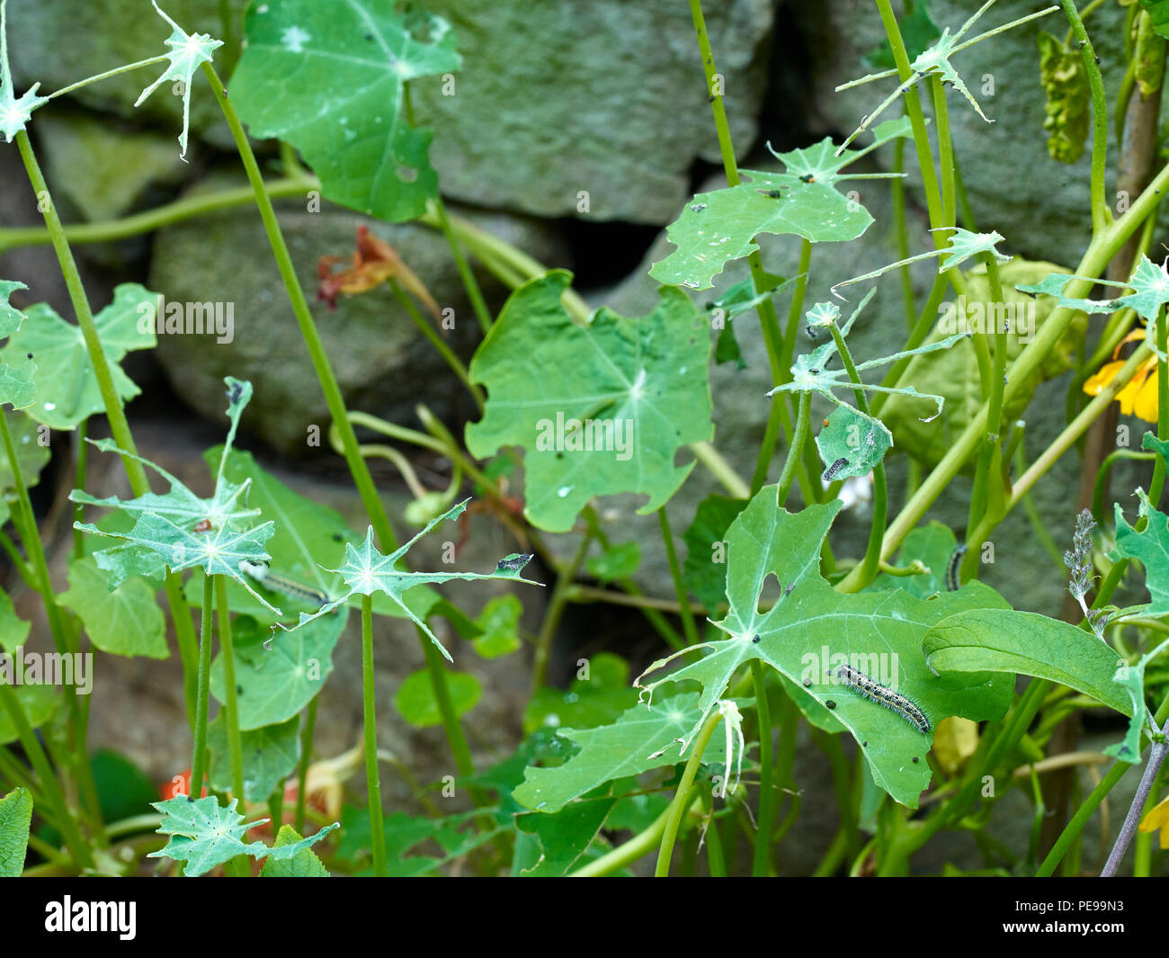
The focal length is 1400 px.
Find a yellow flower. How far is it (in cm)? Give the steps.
Position in the image: (1135, 386)
Edge pixels: (1111, 353), (1155, 421)
Span in the image = sqrt((1155 - 1111)^2 + (421 - 353)^2) = 81 px
Physical span ≈ 3.3 cm
Distance from the camera = focal length * physical span / span in the image = 1400 * 3.3 / 81 = 57.0 cm
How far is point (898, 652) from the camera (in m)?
0.49
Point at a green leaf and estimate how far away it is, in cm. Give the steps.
Position in the image: (834, 643)
Edge pixels: (728, 569), (998, 717)
Span in the image = sqrt((998 - 728)^2 + (717 - 569)^2) = 308 px
Physical span ≈ 10.8 cm
Distance from the camera = focal length * physical span / span in the image = 1400 * 10.8 / 308 = 49.1 cm
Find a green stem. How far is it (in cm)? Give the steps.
Position in the image: (334, 396)
Edge pixels: (207, 63), (464, 756)
Span in the image = sqrt((464 - 207)^2 + (756 - 63)^2) = 739 px
Physical span ≈ 29.8 cm
Distance from the camera = focal length * physical span / span in the image = 1400 * 29.8 / 739 = 56.5 cm
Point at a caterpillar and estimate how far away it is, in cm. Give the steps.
Position in the image: (884, 697)
Edge pixels: (837, 668), (928, 725)
Span in the image = sqrt((928 - 837)^2 + (725 - 668)^2) = 107 px
Physical span ≈ 3.7 cm
Distance from the camera = focal length * physical span / span in the image = 1400 * 3.7 / 107 = 48.4 cm
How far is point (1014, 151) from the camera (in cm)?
75.9
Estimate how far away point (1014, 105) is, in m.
0.75
